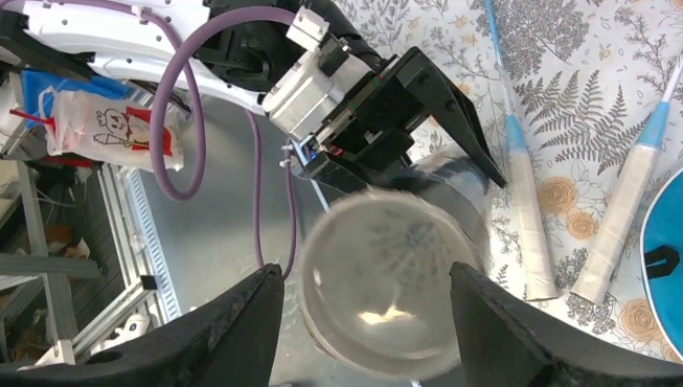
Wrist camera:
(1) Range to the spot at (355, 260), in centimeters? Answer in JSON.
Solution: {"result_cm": 15.2}
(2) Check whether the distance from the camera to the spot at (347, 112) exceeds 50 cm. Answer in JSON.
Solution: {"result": false}
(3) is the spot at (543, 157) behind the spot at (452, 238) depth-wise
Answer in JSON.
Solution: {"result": true}
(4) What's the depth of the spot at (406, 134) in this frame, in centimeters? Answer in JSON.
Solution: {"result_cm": 37.1}
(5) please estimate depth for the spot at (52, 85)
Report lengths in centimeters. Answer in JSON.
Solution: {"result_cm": 72.0}
